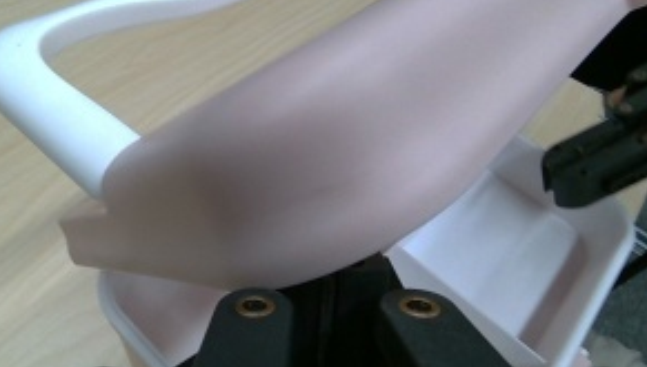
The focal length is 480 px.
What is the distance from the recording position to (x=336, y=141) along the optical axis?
7.7 centimetres

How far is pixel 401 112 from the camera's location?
82mm

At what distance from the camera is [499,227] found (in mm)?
275

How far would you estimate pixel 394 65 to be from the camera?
8.0 centimetres

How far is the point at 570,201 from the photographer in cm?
24.4

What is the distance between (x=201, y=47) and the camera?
1.553 feet

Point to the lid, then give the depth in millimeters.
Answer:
(374,130), 80 millimeters

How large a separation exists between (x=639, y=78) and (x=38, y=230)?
1.209 feet

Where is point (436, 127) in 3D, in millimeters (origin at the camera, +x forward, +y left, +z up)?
(87, -19, 10)

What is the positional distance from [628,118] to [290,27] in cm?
35.4

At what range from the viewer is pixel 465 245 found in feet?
0.867

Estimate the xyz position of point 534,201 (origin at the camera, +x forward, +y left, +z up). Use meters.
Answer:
(0.290, -0.119, -0.011)

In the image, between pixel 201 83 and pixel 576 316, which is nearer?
pixel 576 316

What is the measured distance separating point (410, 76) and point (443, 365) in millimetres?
45

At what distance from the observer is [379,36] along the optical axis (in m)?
0.079

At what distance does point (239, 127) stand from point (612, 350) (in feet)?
1.566

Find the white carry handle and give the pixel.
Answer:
[63, 85]

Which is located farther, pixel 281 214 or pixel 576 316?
pixel 576 316

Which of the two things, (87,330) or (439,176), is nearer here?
(439,176)
